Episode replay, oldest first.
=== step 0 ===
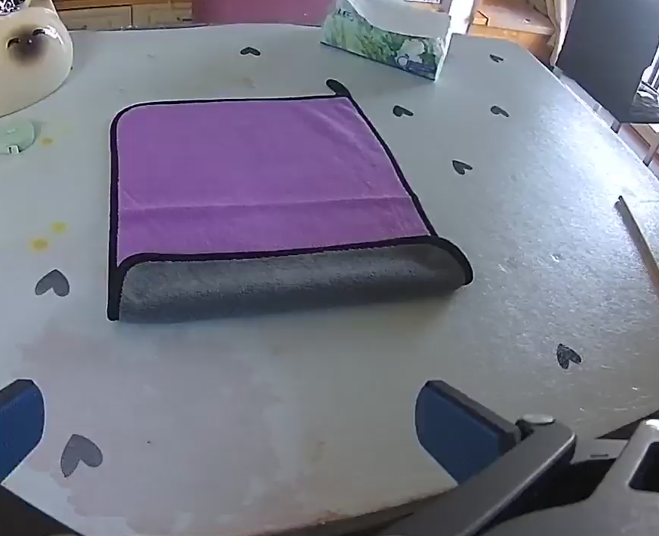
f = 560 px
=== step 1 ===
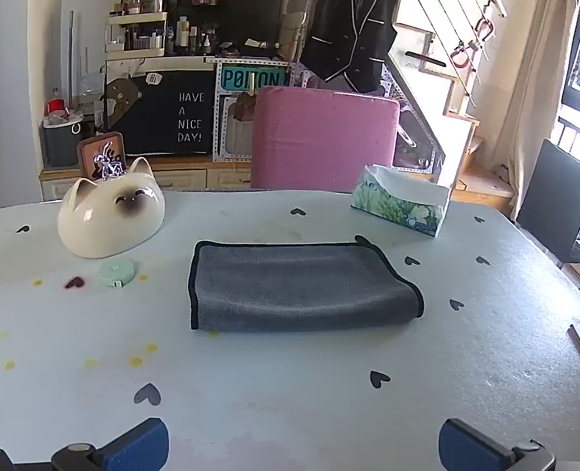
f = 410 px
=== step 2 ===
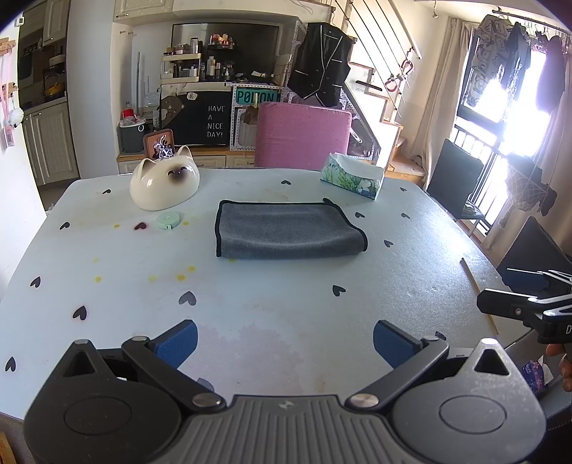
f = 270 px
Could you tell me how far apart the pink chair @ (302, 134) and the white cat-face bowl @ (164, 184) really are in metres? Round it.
Estimated: 1.57 m.
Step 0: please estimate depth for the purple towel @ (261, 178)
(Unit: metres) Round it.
Around 0.53 m.
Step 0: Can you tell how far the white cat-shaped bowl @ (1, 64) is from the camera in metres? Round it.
I'd say 0.49 m.
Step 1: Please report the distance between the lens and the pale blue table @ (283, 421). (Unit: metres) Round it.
0.36 m from the camera.
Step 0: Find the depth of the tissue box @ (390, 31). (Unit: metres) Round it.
Somewhere near 0.70 m.
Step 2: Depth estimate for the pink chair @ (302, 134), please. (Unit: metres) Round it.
The depth is 1.83 m.
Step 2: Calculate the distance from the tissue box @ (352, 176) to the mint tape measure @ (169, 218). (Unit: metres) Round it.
Roughly 0.48 m in a straight line.
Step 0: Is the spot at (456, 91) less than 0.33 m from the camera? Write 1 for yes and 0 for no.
0
